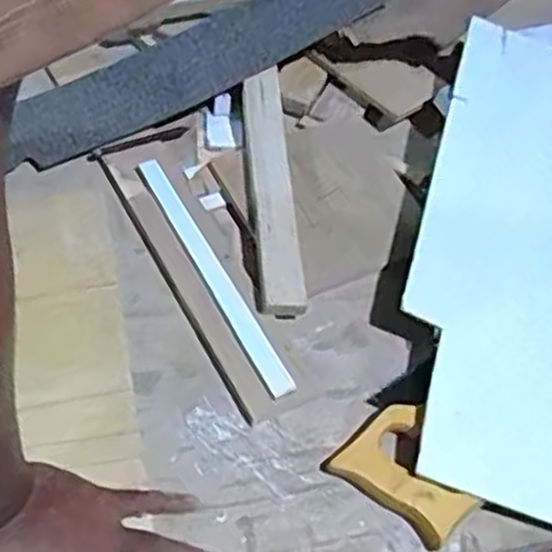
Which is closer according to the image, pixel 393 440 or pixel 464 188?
pixel 393 440

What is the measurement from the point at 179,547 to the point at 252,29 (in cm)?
52.6

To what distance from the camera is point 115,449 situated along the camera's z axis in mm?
544

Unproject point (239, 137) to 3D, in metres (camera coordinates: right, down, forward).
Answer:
(-0.037, -0.135, 0.738)

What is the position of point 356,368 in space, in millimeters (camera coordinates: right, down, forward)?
(65, 76, 626)

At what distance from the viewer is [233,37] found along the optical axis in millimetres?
790

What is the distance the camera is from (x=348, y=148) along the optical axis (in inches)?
29.88

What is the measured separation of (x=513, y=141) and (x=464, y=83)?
0.237 ft

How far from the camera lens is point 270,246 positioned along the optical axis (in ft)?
2.121

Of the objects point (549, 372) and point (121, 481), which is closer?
point (121, 481)

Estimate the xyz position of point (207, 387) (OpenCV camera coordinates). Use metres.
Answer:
(-0.055, 0.088, 0.594)

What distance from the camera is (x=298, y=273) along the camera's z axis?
2.063 feet

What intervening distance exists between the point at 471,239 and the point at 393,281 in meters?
0.095

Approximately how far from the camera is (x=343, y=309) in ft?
2.141

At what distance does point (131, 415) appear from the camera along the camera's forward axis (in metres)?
0.567

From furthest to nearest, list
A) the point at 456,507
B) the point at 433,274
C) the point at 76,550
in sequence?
the point at 433,274 > the point at 456,507 > the point at 76,550

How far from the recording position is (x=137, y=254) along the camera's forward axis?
2.167 ft

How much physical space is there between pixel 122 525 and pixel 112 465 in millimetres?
44

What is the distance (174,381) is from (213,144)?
0.860 feet

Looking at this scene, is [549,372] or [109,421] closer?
[109,421]

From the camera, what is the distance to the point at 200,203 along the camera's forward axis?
0.684 meters

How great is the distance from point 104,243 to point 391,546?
34.5cm

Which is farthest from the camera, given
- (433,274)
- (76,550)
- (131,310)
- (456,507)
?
(433,274)
